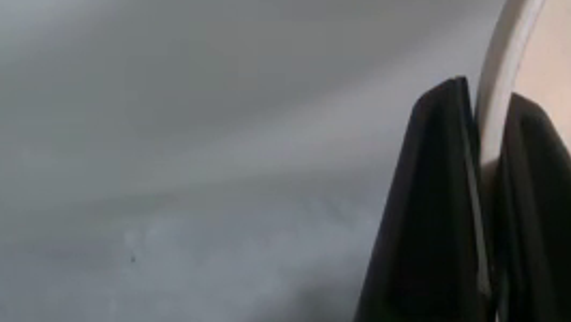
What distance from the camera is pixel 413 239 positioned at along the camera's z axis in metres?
0.083

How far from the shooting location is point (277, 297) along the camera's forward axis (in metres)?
0.724

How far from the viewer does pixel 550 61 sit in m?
0.132

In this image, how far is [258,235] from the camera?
730mm

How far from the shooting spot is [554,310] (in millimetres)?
72

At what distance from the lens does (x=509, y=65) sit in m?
0.091

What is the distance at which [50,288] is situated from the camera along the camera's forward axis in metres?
0.702

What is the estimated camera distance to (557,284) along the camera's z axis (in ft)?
0.247
